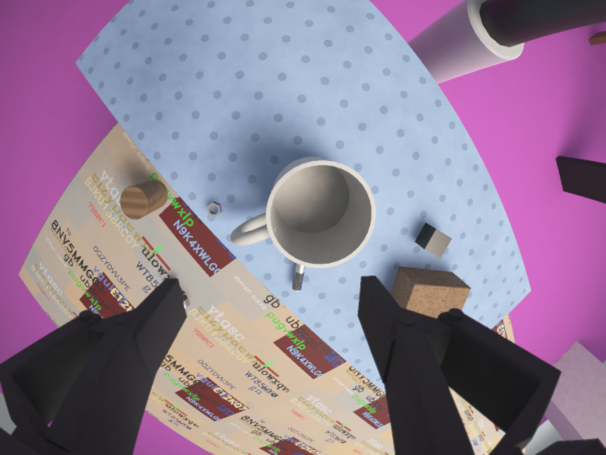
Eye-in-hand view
The cylinder at [143, 199] appears at a camera distance of 8 inches.
The mug at [314, 214] has a depth from the camera of 10 inches.
In camera coordinates, the box at [428, 291] has a depth of 10 inches.
In camera coordinates, pixel [362, 47] has a depth of 9 inches.
The distance between the lens and the nut at [211, 212] is 10 inches.
